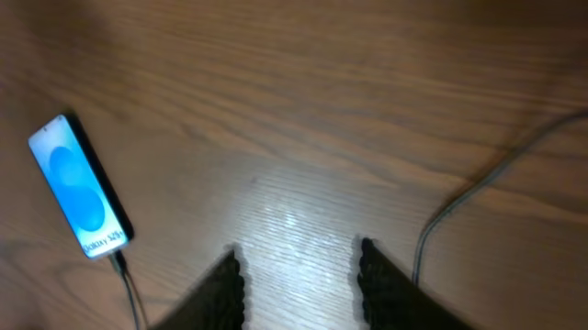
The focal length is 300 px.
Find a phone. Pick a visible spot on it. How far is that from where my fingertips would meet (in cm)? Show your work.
Where the fingertips would meet: pixel (290, 272), depth ≈ 9.5 cm
Phone: pixel (64, 154), depth ≈ 32.3 cm
Forward = object depth − fingertip depth = 32.3 − 9.5 = 22.8 cm
Right of the fingertips ≈ -24.7 cm
Down from the fingertips ≈ -4.5 cm
Distance = √(forward² + right² + down²) = √(22.8² + (-24.7)² + (-4.5)²) = 33.9 cm
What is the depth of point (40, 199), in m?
0.359
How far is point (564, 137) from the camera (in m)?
0.204
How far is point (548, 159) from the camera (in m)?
0.209
